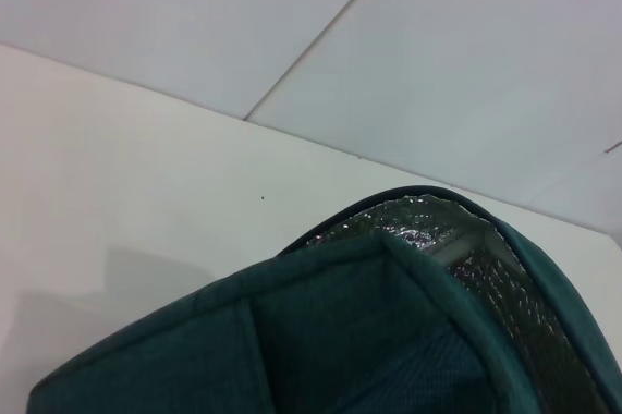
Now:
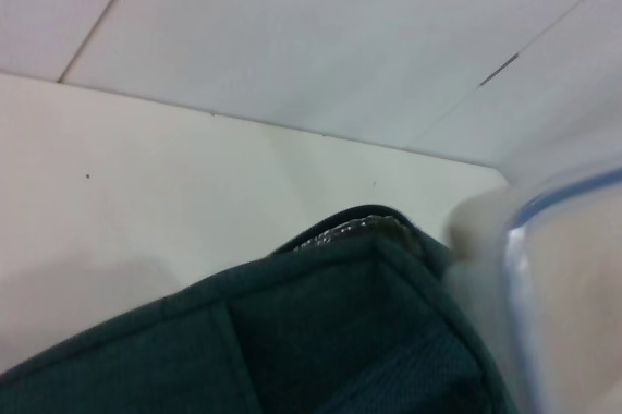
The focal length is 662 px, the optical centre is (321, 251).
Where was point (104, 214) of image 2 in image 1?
[272, 230]
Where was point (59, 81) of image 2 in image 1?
[244, 119]
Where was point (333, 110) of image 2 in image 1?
[464, 164]
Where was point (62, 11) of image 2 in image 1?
[262, 62]
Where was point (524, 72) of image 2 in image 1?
out of view
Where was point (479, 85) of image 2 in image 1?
[604, 152]
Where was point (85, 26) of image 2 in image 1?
[276, 75]
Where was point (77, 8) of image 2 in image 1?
[274, 60]
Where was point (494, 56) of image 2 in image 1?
[621, 126]
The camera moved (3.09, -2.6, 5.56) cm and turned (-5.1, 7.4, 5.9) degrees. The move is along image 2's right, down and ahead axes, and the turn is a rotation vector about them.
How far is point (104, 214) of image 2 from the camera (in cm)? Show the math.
Same point in image 1: (272, 230)
Lens distortion: small
Corrected for the turn = (272, 230) rotated by (5.1, -7.4, -5.9) degrees = (179, 180)
Shift in x = 179 − 104 = 75 px
Pixels from centre = 179 − 321 = -142 px
Depth = (focal length × move right − pixels from centre × move ahead) / shift = (662 × 3.09 − (-142) × 5.56) / 75 = (2045.58 − (-789.52)) / 75 = 2835.1 / 75 = 37.8 cm
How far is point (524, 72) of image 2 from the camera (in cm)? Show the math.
Same point in image 1: out of view, so can't triangulate
Estimated depth ≈ 64.9 cm
